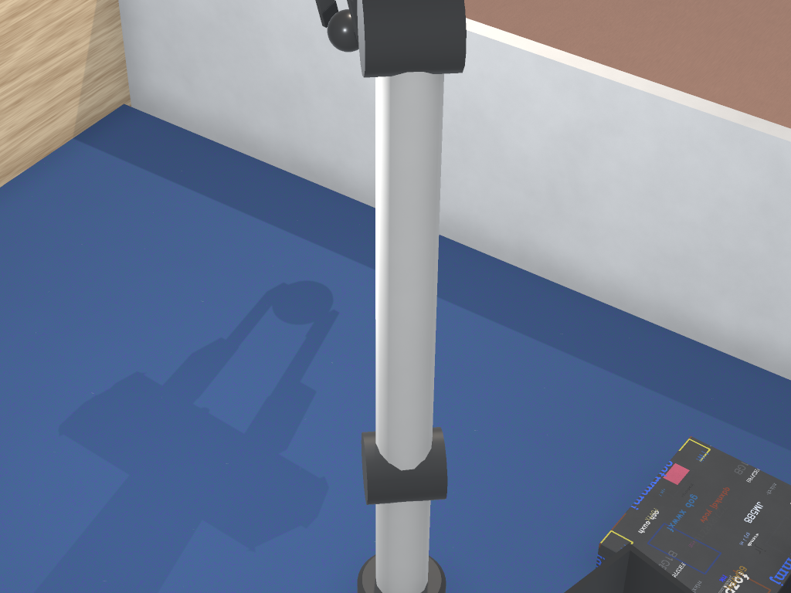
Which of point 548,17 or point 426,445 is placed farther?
point 548,17

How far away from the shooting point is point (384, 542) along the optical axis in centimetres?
123.2

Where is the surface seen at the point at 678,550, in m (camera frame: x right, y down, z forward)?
(0.240, 0.215, 1.302)

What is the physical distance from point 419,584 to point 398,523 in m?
0.08

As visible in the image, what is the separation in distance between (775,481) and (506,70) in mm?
488

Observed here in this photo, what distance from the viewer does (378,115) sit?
97.9 cm

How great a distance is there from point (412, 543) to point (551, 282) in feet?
1.60

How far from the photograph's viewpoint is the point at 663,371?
1535mm

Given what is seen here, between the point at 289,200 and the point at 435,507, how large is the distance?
49.0 centimetres

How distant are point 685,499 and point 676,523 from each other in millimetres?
31

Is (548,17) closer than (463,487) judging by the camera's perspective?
No

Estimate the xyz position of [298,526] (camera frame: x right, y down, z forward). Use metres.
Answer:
(-0.087, 0.206, 1.375)

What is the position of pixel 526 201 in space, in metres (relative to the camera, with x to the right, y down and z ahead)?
(0.139, -0.101, 1.628)

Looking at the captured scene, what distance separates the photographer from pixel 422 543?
1236mm

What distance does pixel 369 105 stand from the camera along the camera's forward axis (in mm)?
1684

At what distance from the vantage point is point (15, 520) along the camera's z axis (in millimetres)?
1377

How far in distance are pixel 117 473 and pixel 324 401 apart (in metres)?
0.21

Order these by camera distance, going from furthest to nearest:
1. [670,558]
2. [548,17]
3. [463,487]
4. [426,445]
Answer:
[548,17] → [463,487] → [670,558] → [426,445]

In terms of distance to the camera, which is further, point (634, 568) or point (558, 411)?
point (558, 411)

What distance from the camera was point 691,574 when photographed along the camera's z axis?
4.204 ft

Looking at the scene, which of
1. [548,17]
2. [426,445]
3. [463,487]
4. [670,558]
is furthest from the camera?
[548,17]

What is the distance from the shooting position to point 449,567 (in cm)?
134.0

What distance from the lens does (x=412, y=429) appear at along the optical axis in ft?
3.75
